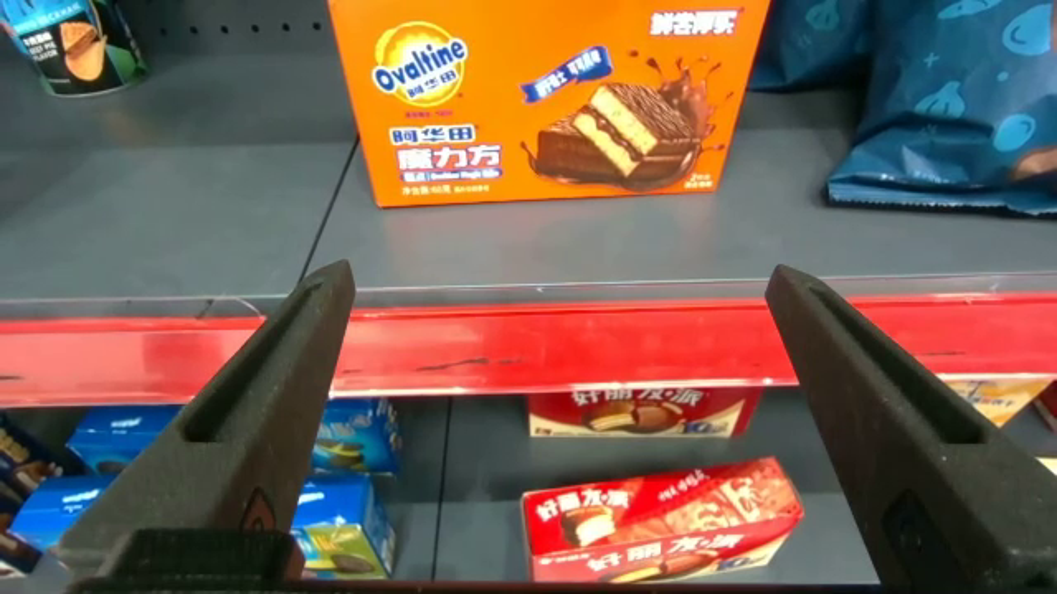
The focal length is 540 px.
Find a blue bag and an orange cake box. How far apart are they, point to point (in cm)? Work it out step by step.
Blue bag: pixel (955, 149), depth ≈ 24.6 cm
Orange cake box: pixel (570, 99), depth ≈ 24.3 cm
Difference across the image ≈ 18.0 cm
Depth difference = 24.6 - 24.3 = 0.3 cm
Total distance = √(difference across the image² + depth difference²) = √(18.0² + 0.3²) = 18.0 cm
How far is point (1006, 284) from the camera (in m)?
0.23
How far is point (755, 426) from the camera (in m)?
0.65
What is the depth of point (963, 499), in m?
0.07
